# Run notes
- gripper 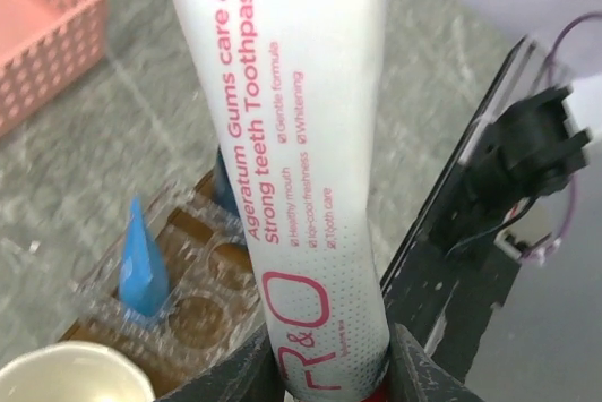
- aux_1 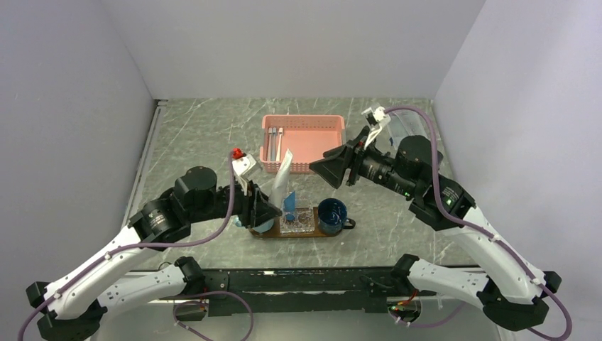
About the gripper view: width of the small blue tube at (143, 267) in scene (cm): 2
